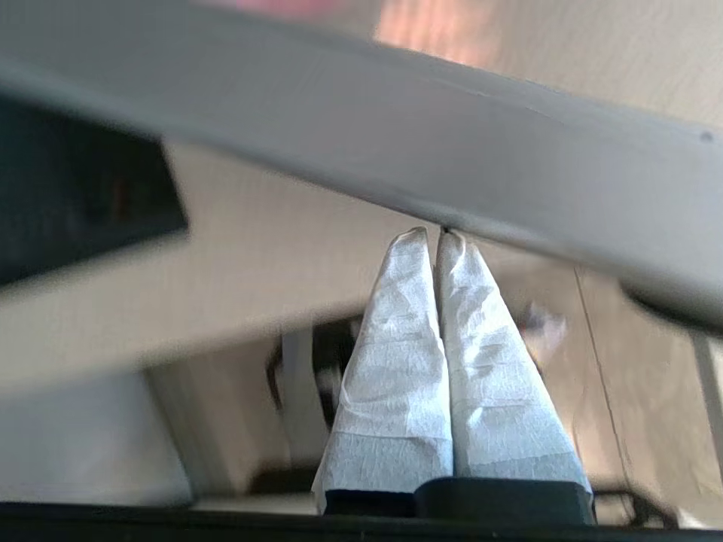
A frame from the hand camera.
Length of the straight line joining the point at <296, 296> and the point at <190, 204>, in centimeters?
The distance is about 12.3 cm.
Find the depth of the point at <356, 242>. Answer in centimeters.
The point at <356, 242> sits about 39.8 cm away.
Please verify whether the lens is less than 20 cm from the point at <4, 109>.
nope
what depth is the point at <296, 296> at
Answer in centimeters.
The point at <296, 296> sits about 42.4 cm away.
